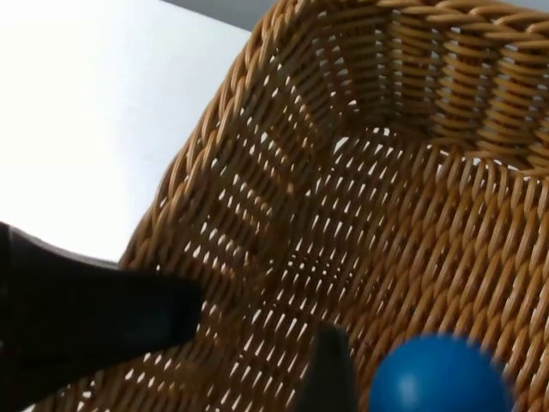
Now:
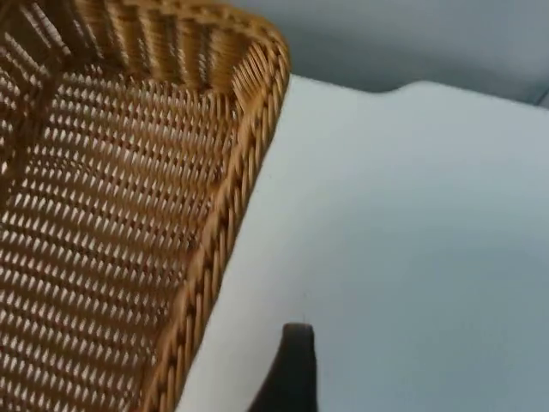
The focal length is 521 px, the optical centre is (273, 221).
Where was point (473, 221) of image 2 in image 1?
out of view
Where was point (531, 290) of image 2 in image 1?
out of view
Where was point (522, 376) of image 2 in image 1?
out of view
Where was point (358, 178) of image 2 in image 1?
out of view
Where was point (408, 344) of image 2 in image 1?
out of view
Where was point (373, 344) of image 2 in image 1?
out of view
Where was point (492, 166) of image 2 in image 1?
out of view
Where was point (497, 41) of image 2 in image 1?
out of view
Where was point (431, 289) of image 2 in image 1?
out of view
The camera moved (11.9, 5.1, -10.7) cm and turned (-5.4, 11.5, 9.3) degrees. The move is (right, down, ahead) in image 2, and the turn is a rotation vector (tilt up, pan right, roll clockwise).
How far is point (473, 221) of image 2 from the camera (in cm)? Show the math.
In image 1: out of view, so can't triangulate
Estimated depth ≈ 49.6 cm
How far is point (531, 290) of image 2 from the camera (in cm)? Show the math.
In image 1: out of view, so can't triangulate
Estimated depth ≈ 47.4 cm
